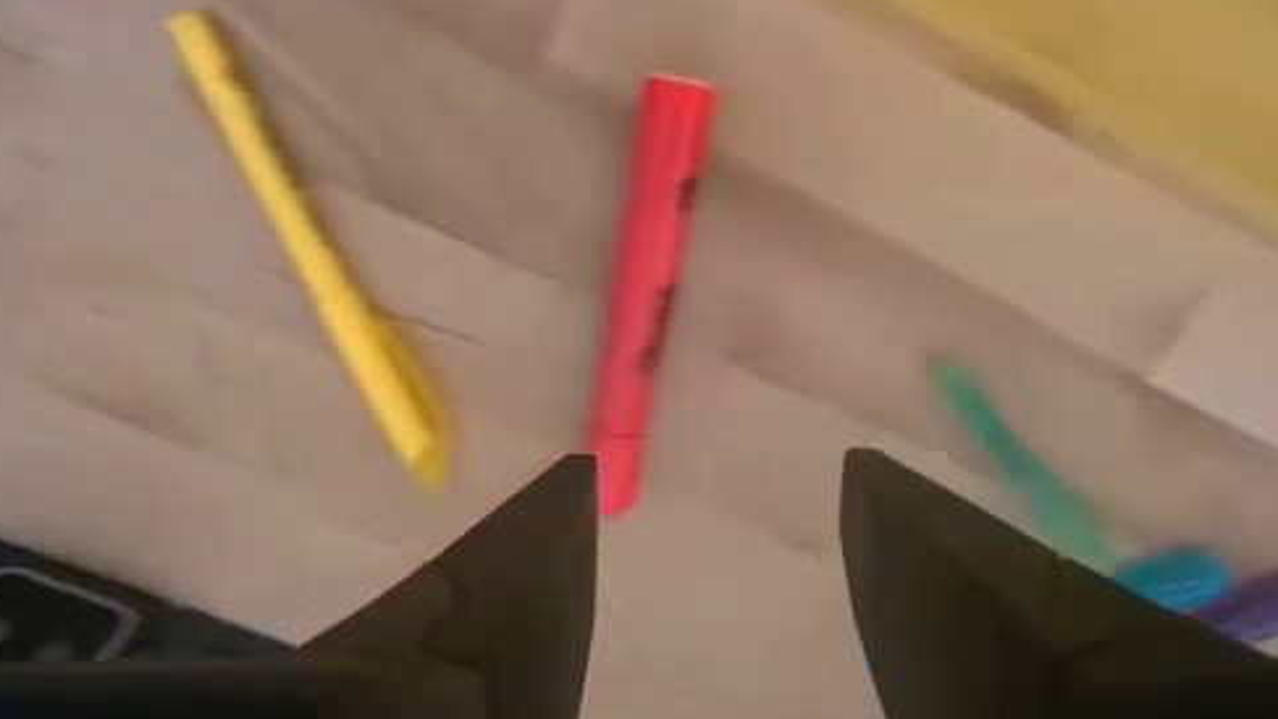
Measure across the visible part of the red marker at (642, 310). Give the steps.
True size ≈ 11.7 cm
Endpoints: (609, 512), (681, 80)
Size in pixels = √((681 - 609)² + (512 - 80)²) = 438 px
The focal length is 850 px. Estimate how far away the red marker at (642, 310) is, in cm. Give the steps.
Distance from the camera = focal length · true size / size in pixels = 850 · 11.7 / 438 = 22.7 cm
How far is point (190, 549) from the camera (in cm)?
26.2
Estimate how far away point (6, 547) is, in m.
0.261
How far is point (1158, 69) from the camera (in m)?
0.212
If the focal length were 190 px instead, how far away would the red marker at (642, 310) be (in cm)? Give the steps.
Distance from the camera = focal length · true size / size in pixels = 190 · 11.7 / 438 = 5.1 cm
